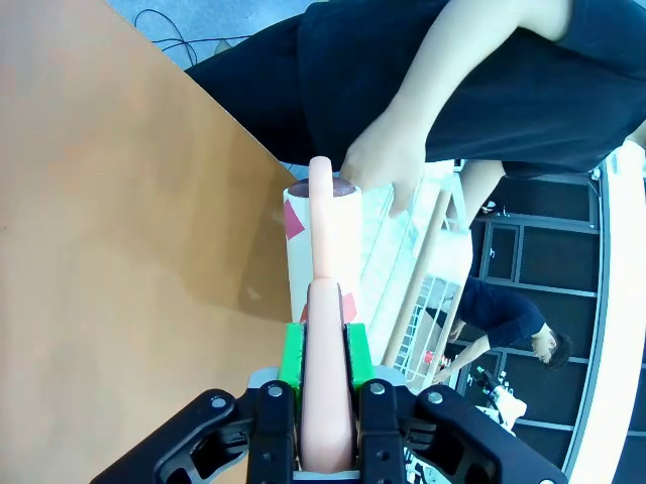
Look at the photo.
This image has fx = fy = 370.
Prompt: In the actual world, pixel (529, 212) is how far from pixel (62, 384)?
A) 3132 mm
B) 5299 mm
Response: B)

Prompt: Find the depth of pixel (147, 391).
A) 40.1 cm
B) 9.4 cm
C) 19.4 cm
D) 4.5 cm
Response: A)

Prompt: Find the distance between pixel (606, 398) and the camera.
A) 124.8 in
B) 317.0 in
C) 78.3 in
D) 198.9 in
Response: A)

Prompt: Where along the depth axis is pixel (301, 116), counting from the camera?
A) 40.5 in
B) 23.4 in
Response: B)

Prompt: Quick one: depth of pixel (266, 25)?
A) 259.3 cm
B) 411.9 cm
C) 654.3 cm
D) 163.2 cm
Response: D)

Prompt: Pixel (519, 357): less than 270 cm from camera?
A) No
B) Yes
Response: A)

